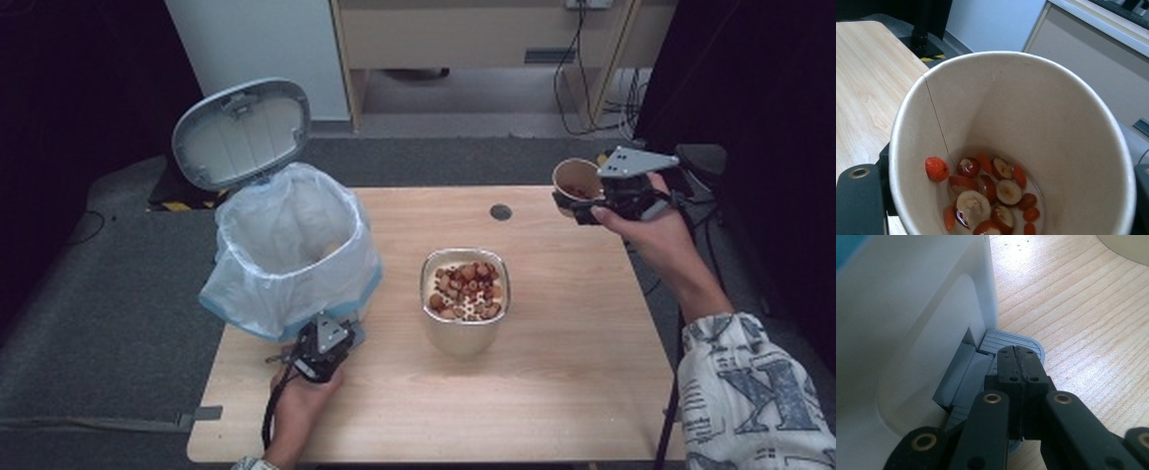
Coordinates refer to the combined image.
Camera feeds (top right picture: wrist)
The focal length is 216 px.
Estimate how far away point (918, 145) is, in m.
0.088
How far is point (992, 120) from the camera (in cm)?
13.1
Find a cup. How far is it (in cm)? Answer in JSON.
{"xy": [1023, 111], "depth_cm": 11.6}
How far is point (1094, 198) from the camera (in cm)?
7.4
